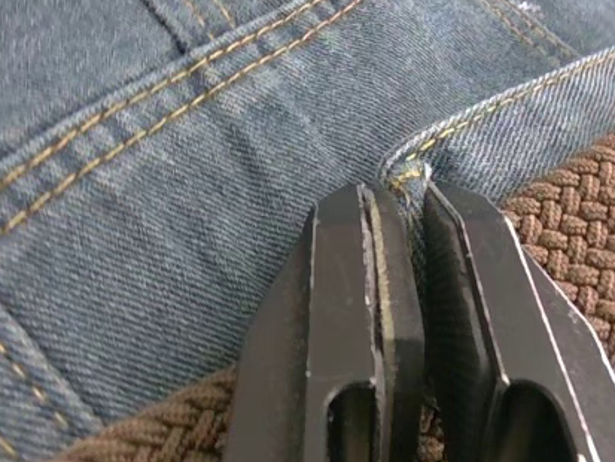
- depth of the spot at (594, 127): 11.0 cm
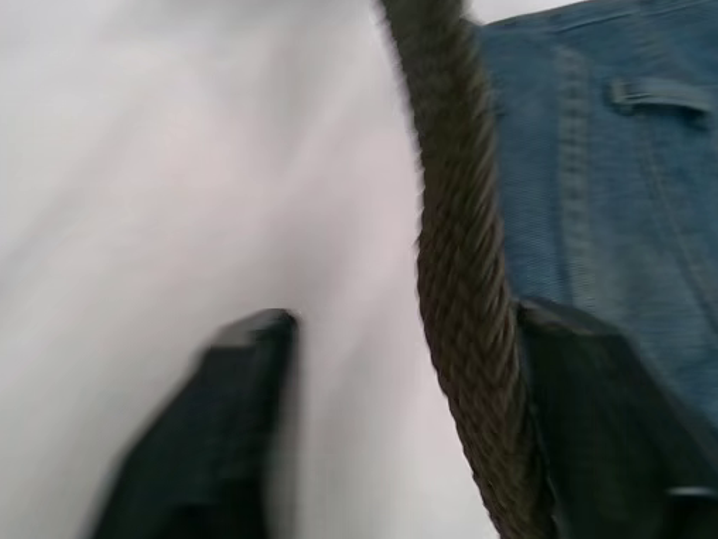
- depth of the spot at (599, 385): 6.4 cm
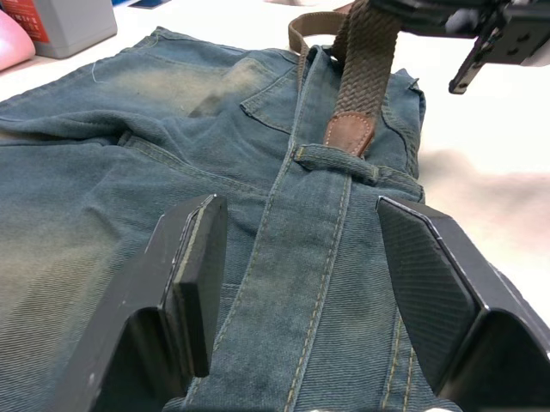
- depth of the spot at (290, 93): 33.6 cm
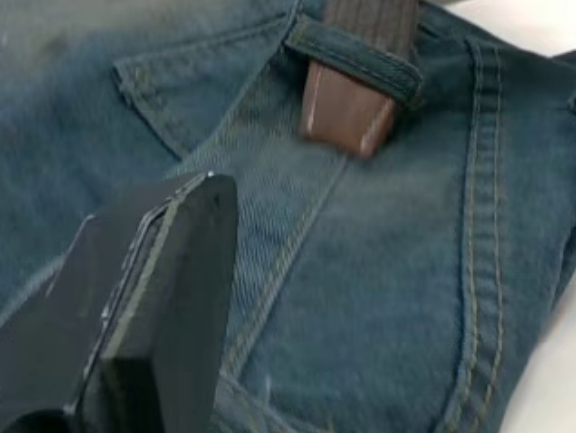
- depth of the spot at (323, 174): 21.6 cm
